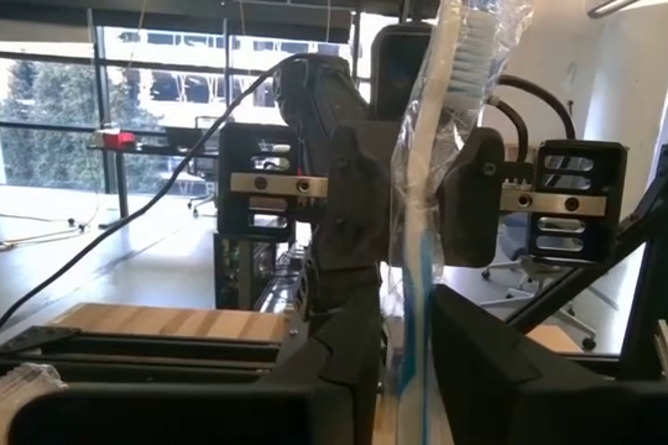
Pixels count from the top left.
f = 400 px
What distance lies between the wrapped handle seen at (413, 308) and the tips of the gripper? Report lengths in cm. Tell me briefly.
Measured at the fingertips, my distance to the wrapped handle seen at (413, 308) is 0.5 centimeters.
